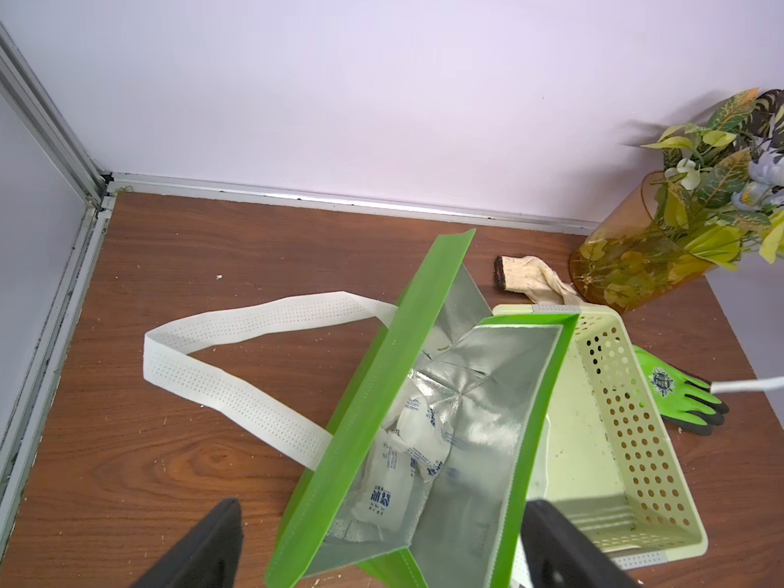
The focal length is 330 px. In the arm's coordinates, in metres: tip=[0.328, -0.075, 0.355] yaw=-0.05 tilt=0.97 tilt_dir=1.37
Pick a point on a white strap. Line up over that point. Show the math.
White strap: pixel (177, 372)
Spot straight below the gripper: (318, 504)
Error right in the image ~ -0.106 m
Error up in the image ~ 0.070 m
Image right, in the arm's axes = (cos(yaw), sin(yaw)) = (cos(-0.05), sin(-0.05)) = (0.999, -0.050)
Image up, in the arm's axes = (-sin(yaw), cos(yaw)) = (0.050, 0.999)
Move = error right * image right + error up * image up = -0.106 * (0.999, -0.050) + 0.070 * (0.050, 0.999) = (-0.102, 0.075) m
Goal = tip + move = (0.328, -0.075) + (-0.102, 0.075) = (0.226, 0.000) m
Distance to move = sqrt((-0.102)**2 + 0.075**2) = 0.127 m
Lined up to begin with (within 0.02 m)? 0.127 >= 0.02, so no
